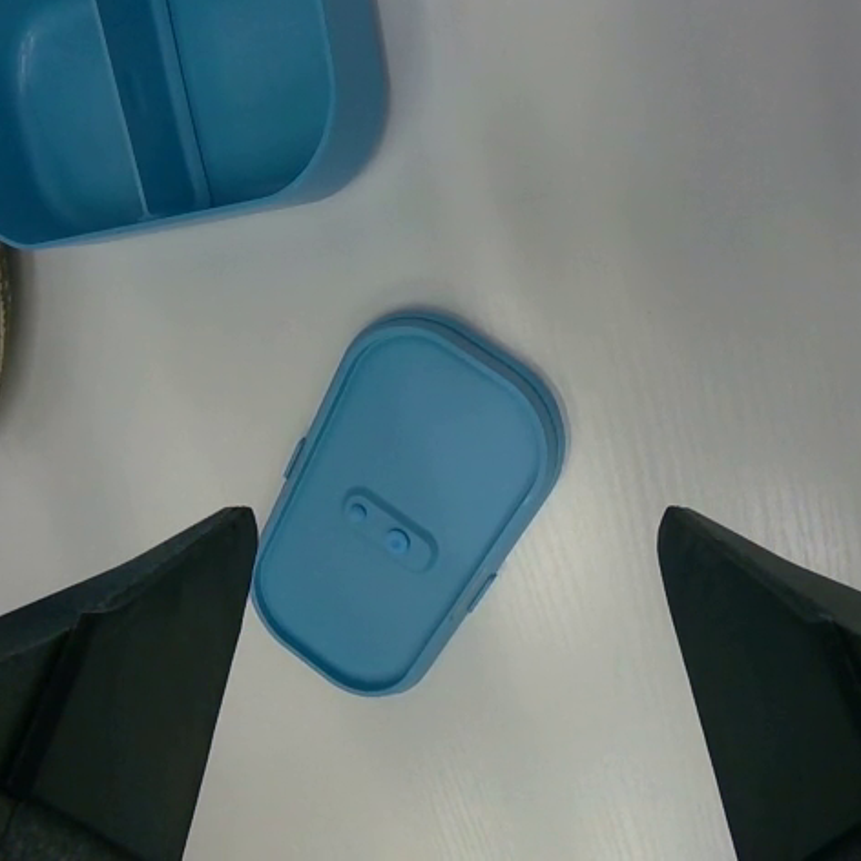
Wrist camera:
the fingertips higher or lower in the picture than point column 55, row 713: higher
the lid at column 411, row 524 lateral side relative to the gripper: left
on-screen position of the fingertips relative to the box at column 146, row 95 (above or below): below
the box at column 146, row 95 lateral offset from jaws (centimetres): left 12.2
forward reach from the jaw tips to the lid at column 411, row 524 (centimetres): 8.6
